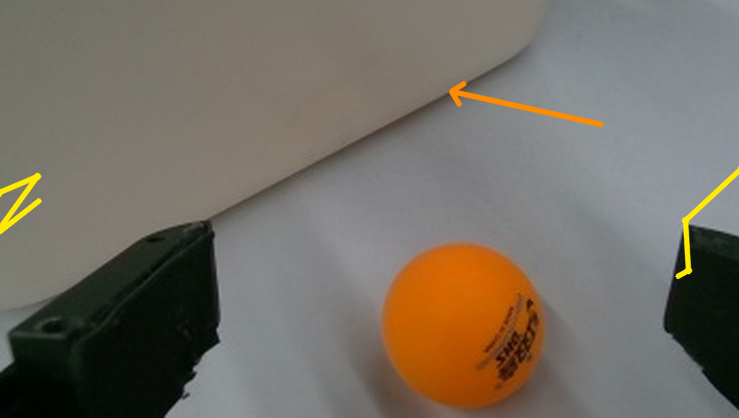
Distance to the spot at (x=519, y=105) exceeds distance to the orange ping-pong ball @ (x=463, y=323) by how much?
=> 8.6 centimeters.
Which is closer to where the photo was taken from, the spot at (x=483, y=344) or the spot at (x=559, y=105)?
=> The spot at (x=483, y=344).
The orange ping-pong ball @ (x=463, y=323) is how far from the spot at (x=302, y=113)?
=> 8.2 centimeters.
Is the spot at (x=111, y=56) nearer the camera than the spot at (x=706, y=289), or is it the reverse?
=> The spot at (x=706, y=289).
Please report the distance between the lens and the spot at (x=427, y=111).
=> 18.9 centimeters.
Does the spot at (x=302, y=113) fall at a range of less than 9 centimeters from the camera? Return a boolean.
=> False
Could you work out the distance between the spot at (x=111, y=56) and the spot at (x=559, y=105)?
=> 15.7 centimeters.
